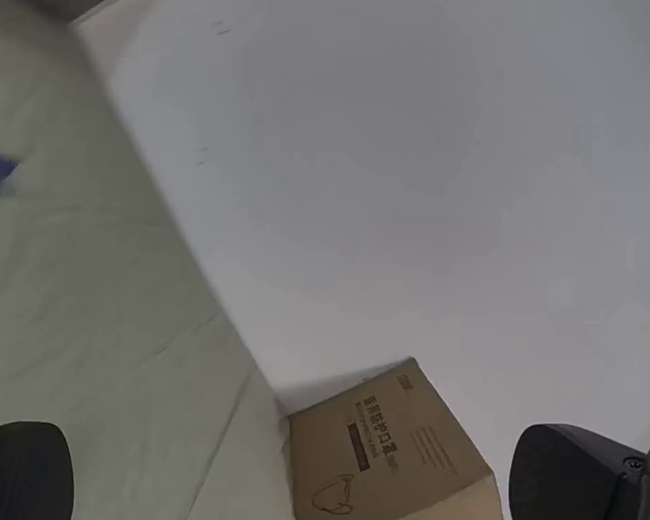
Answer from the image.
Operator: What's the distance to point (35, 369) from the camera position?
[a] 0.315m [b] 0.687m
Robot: a
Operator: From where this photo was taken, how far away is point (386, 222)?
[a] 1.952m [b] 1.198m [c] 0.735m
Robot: b
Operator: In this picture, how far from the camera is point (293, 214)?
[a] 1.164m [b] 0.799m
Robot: a
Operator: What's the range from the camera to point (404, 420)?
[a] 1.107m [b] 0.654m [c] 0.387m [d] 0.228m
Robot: a
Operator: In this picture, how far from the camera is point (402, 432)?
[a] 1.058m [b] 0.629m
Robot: a
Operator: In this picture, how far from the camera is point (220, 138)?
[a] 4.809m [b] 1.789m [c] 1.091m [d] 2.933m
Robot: c
